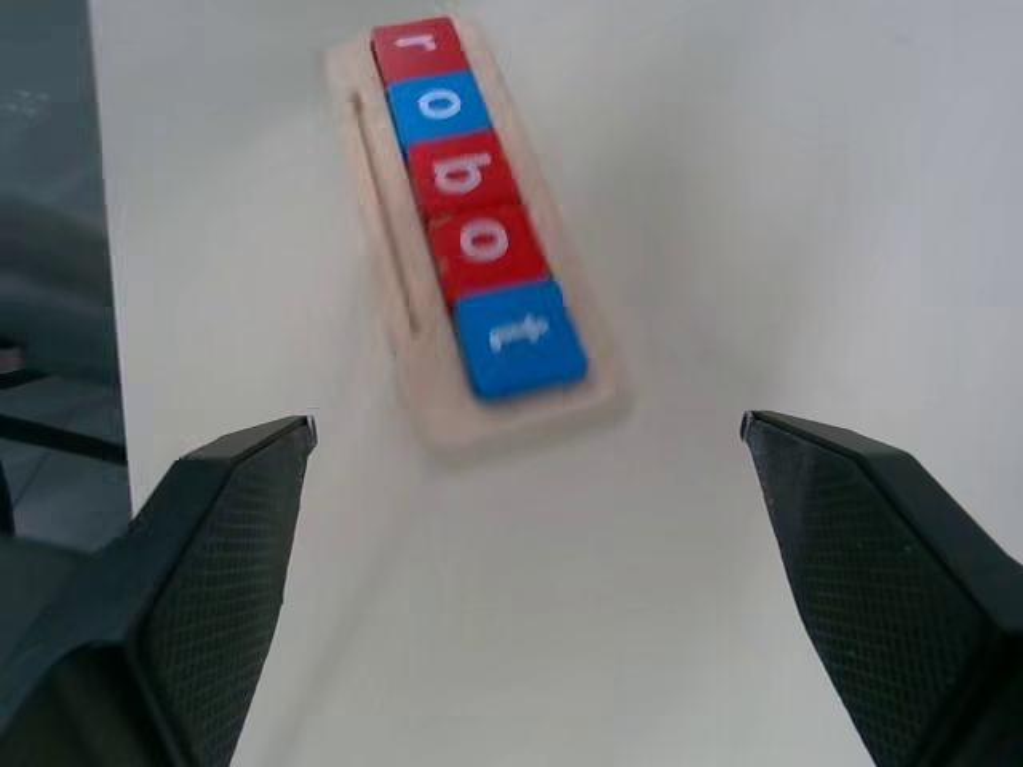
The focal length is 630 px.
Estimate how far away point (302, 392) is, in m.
0.190
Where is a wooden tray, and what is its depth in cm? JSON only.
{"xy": [421, 368], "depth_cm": 18.8}
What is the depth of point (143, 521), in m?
0.067
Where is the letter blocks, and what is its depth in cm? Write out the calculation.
Position in the image: (469, 203)
Opposite edges: (373, 249), (552, 204)
Span in the image = √((552 − 373)² + (249 − 204)²) = 185 px
Actual span ≈ 6.1 cm
Depth = focal length × actual span / span in the image = 630 × 6.1 / 185 = 20.8 cm
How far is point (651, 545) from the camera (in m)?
0.167
